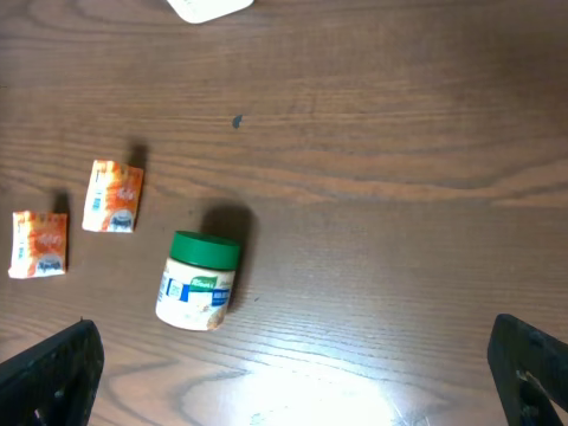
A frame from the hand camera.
### I need to know whether the packet at (x=38, y=253) is less than 22 centimetres from the hand's fingertips.
No

### Is the fingertip distance to the green-lidded jar at (x=204, y=256) shorter than 20 centimetres?
No

